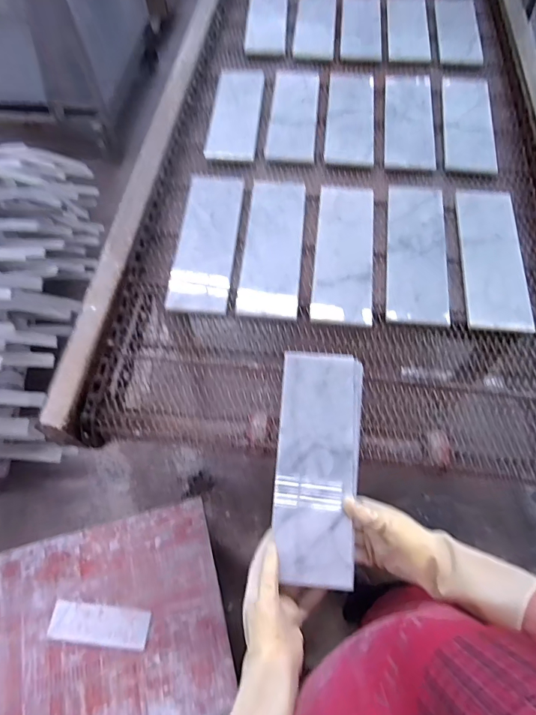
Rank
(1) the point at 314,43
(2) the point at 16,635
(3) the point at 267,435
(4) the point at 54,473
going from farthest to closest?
(4) the point at 54,473, (1) the point at 314,43, (2) the point at 16,635, (3) the point at 267,435

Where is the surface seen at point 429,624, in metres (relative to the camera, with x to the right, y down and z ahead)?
(0.121, 0.199, 0.306)

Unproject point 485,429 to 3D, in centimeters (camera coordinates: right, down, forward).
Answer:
(33.7, 11.2, 64.0)

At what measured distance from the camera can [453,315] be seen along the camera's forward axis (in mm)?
736

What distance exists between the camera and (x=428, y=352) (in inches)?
27.57

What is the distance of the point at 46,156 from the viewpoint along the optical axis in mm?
1552

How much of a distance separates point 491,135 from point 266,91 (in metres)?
0.549

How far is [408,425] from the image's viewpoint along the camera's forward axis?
64.5cm

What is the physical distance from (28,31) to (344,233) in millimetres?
1839

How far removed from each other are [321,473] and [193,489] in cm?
89.9

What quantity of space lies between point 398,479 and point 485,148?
966mm

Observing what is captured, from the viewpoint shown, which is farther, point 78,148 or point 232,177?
point 78,148

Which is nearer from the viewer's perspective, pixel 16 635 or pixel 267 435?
pixel 267 435

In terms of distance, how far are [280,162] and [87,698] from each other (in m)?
1.278

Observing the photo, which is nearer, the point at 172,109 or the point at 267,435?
the point at 267,435

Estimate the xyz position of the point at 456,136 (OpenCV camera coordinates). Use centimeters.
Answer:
(43.7, -51.2, 96.9)

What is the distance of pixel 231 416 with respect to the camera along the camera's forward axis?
65.8 centimetres

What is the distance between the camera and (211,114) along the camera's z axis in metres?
1.003

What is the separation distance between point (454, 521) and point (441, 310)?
2.869 ft

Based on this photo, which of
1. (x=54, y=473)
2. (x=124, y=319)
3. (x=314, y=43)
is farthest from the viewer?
(x=54, y=473)

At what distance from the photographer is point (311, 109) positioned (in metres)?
1.023

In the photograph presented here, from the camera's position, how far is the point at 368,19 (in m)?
1.244

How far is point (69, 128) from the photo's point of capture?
206.6cm
